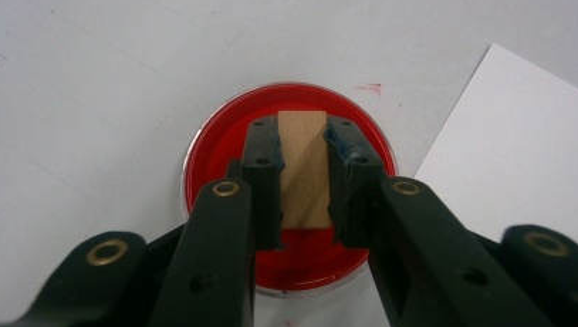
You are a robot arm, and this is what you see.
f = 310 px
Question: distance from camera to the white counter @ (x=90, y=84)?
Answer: The distance between the lens and the white counter @ (x=90, y=84) is 5.2 inches.

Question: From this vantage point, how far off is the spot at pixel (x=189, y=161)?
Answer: The range from the camera to the spot at pixel (x=189, y=161) is 4.3 inches.

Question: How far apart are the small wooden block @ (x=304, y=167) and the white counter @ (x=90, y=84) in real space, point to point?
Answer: The white counter @ (x=90, y=84) lies at a distance from the small wooden block @ (x=304, y=167) of about 4.1 inches.

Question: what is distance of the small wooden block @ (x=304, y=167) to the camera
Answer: Seen from the camera, the small wooden block @ (x=304, y=167) lies at a depth of 3.9 inches.

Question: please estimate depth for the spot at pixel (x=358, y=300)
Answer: The spot at pixel (x=358, y=300) sits 4.5 inches from the camera.

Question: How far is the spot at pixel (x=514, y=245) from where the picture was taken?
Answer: As far as I can tell, the spot at pixel (x=514, y=245) is 2.5 inches from the camera.

